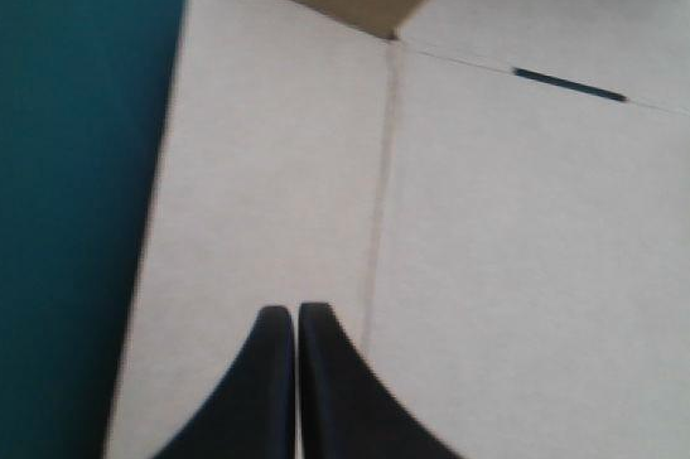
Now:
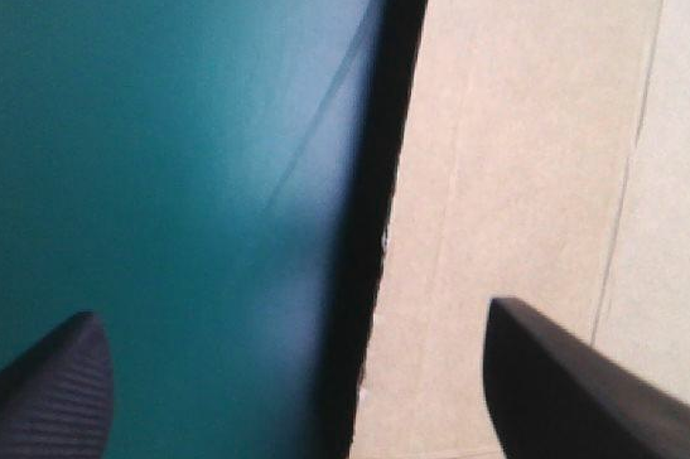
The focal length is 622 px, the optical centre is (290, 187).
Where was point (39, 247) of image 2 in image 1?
out of view
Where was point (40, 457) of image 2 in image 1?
on the gripper
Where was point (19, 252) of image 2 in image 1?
out of view
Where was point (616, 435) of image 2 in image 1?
on the gripper
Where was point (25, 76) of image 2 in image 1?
out of view
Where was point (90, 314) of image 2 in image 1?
on the gripper
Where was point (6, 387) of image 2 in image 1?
on the gripper
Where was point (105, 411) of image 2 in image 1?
on the gripper
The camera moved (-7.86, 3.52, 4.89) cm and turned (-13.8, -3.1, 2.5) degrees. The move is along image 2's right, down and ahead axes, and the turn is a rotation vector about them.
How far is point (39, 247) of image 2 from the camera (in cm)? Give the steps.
In image 1: out of view, so can't triangulate
Depth: about 19.6 cm
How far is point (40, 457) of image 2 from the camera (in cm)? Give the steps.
In image 1: it moves with the camera, so can't triangulate
Depth: about 9.0 cm
